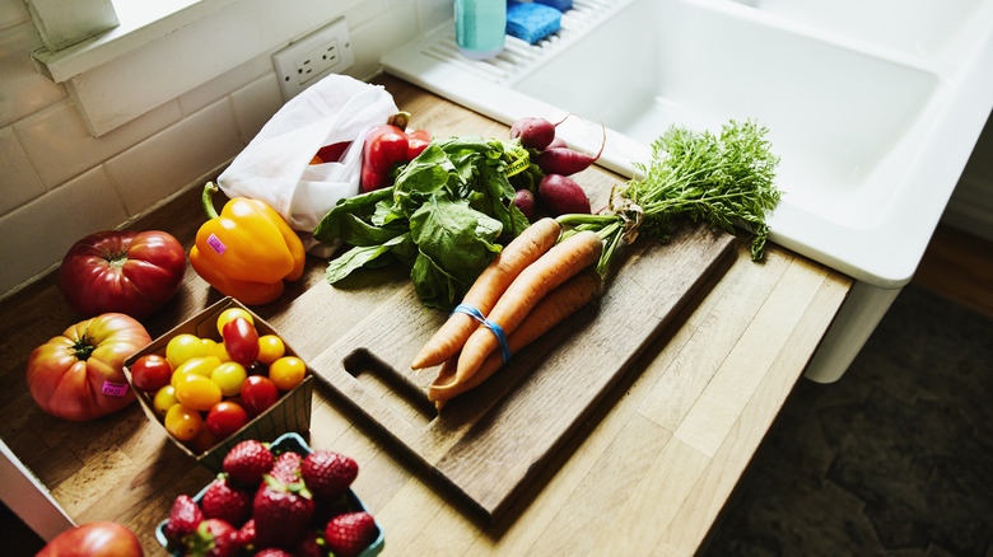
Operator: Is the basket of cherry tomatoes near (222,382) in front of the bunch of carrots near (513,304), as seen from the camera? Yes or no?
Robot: yes
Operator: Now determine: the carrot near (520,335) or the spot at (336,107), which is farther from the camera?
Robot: the spot at (336,107)
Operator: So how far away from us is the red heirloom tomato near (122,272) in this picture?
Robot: roughly 69.8 cm
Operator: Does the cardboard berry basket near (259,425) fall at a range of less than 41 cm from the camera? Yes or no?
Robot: no
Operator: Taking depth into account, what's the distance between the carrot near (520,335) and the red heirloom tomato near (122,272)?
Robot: roughly 33.0 cm
